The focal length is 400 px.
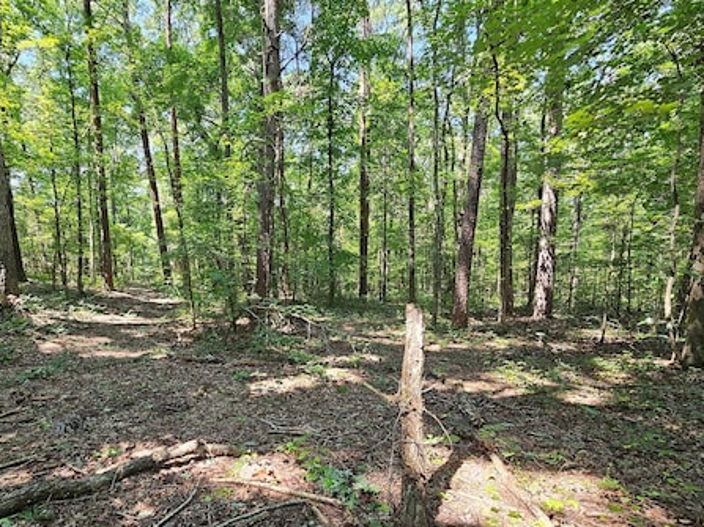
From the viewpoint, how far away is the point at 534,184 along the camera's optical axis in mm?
12007

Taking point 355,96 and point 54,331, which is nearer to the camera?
point 54,331

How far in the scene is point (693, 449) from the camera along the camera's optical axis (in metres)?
5.11

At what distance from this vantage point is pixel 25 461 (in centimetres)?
344

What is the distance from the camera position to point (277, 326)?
8.79 metres

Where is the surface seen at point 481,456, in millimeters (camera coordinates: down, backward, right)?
(2125, -4500, 1348)

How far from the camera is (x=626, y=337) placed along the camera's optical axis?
11249 millimetres

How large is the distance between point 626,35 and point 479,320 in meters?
10.9

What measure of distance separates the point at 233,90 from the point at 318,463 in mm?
17331

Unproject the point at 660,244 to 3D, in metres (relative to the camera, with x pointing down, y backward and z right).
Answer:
(-0.39, -11.62, 7.61)

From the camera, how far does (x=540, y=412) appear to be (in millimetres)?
6123

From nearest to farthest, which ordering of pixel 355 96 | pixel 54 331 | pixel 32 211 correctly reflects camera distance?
pixel 54 331 → pixel 355 96 → pixel 32 211

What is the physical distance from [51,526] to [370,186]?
58.3 ft

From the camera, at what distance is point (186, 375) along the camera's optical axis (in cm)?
630

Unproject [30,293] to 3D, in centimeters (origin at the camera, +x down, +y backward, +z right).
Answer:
(88, -1047, -951)

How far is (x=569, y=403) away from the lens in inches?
258

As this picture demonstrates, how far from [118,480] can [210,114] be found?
1622cm

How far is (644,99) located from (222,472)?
5.91 meters

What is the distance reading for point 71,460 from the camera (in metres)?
3.56

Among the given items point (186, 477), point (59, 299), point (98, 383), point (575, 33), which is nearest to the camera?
point (186, 477)

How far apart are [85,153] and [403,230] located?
630 inches

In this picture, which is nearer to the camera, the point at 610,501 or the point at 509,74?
the point at 610,501

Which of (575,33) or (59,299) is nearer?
(575,33)
